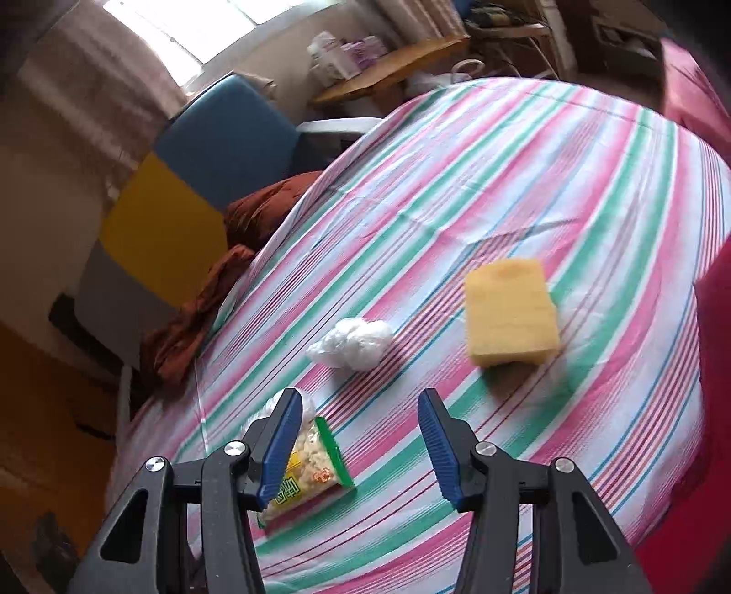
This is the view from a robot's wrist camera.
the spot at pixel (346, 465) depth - 19.5 cm
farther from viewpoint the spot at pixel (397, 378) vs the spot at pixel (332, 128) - the spot at pixel (332, 128)
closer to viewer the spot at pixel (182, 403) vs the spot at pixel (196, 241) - the spot at pixel (182, 403)
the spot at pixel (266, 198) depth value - 57.5 cm
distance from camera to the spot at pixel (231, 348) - 35.7 cm
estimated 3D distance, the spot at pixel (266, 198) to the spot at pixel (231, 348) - 38.5 cm
